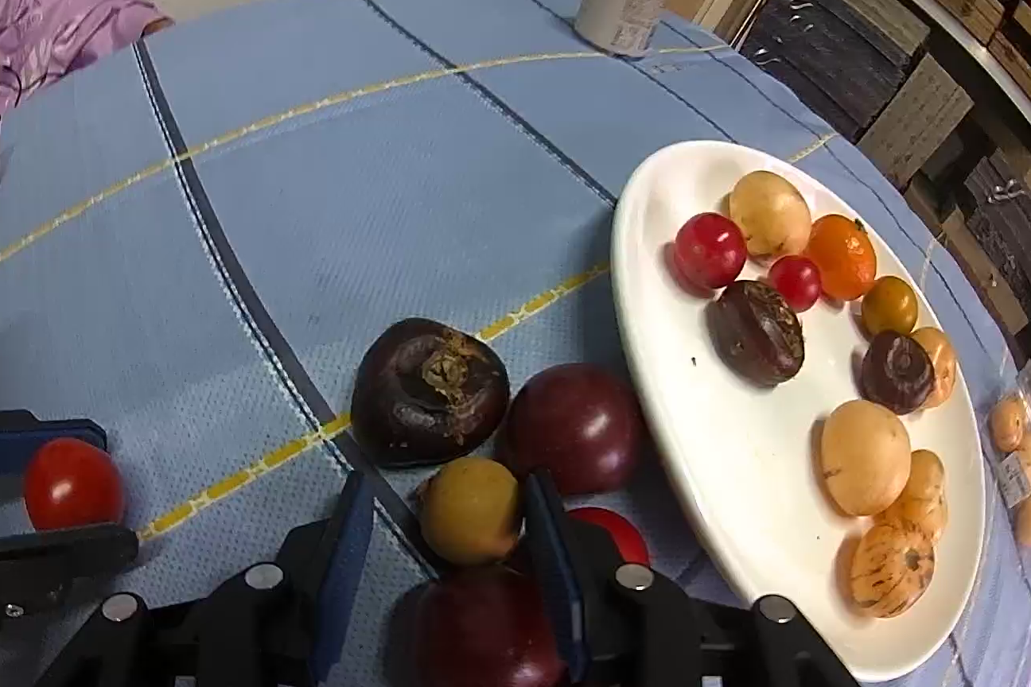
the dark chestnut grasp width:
5 centimeters.
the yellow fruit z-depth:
12 centimeters.
